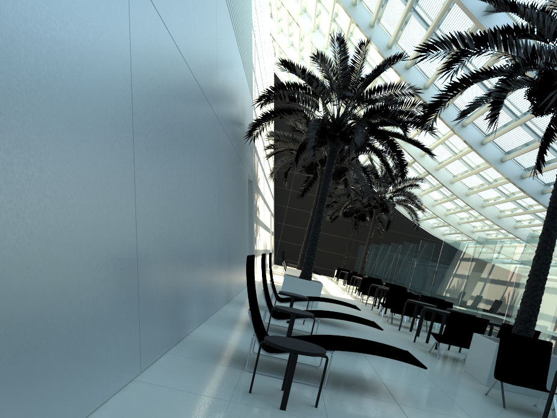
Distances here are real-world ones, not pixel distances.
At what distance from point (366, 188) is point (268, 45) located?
1468 centimetres

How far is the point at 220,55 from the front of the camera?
10117mm

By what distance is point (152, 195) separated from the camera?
4.97 m

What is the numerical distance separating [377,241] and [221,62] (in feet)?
96.8

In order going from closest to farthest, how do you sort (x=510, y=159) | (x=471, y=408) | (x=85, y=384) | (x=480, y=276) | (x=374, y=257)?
(x=85, y=384) → (x=471, y=408) → (x=480, y=276) → (x=510, y=159) → (x=374, y=257)

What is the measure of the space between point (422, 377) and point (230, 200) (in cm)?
584

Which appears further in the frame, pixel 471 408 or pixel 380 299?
pixel 380 299

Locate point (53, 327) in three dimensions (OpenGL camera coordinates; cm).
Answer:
(-121, -63, -278)

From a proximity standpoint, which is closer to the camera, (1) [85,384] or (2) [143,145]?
(1) [85,384]

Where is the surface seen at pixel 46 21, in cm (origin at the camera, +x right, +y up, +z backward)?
(-121, 95, -301)

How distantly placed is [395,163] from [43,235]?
13100mm

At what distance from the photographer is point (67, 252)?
9.96 feet

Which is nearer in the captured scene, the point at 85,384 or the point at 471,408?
the point at 85,384

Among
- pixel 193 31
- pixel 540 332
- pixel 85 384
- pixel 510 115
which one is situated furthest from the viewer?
pixel 510 115

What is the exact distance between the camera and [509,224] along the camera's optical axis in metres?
25.5

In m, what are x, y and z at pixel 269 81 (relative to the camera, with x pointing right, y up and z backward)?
(-0.49, 6.98, -31.38)

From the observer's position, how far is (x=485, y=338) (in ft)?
25.4

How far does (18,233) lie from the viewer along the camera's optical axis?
8.23ft

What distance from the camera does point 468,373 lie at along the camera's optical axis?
7.98m

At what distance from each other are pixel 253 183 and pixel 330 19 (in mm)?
9097

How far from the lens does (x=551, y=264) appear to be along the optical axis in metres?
9.95

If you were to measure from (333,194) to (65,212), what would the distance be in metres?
25.1

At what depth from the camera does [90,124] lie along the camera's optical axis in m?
3.53
